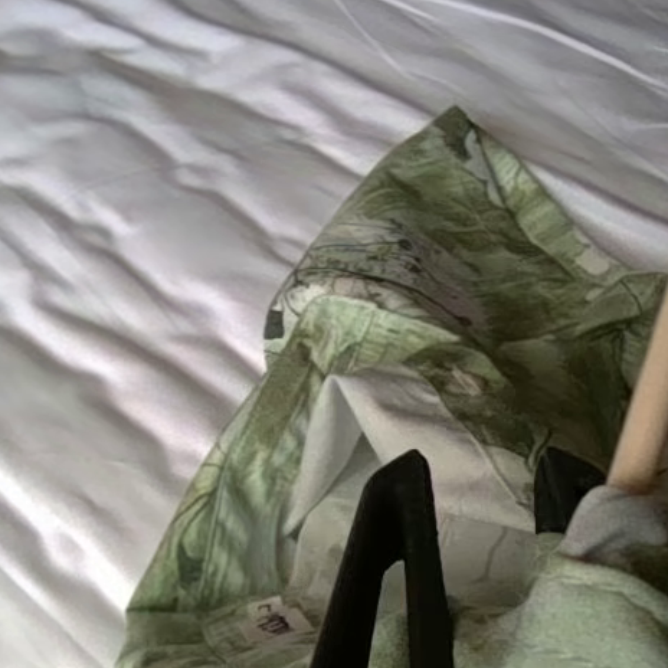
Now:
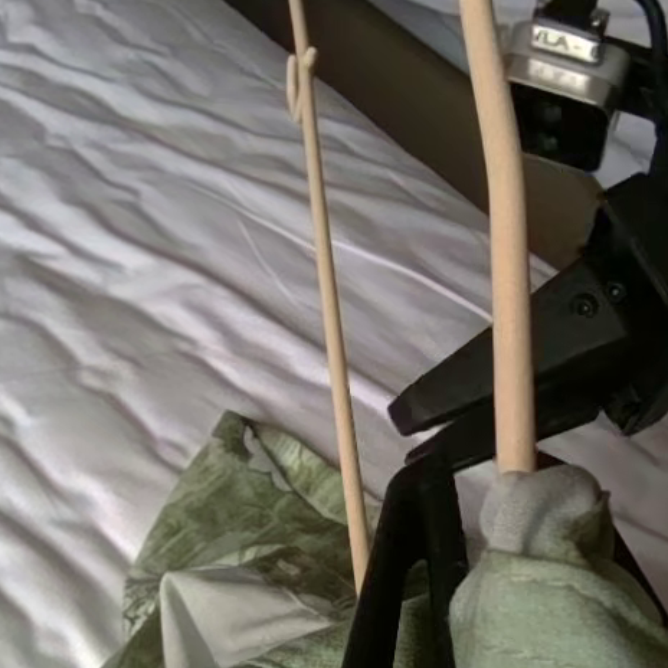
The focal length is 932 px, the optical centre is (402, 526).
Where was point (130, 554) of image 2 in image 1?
[260, 364]
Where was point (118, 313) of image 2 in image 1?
[210, 105]
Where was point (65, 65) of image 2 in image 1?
out of view
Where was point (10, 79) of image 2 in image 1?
out of view
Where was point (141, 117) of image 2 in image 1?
out of view
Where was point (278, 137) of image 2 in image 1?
out of view
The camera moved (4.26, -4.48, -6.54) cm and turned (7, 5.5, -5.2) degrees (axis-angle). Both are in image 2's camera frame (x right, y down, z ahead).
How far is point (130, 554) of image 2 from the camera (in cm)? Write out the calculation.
In image 1: (260, 364)
Lens distortion: small
Corrected for the turn = (260, 364) rotated by (-7, -5.5, 5.2) degrees = (180, 461)
Shift in y = 461 - 554 = -93 px
Pixels from centre = 461 - 526 = -65 px
Depth = (focal length · move down - pixels from centre · move ahead) / shift = (932 · (-4.48) - (-65) · (-6.54)) / (-93) = (-4175.36 - 425.1) / (-93) = -4600.46 / (-93) = 49.5 cm
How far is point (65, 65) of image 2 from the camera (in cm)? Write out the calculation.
In image 1: out of view, so can't triangulate
Depth by eye ≈ 69.3 cm
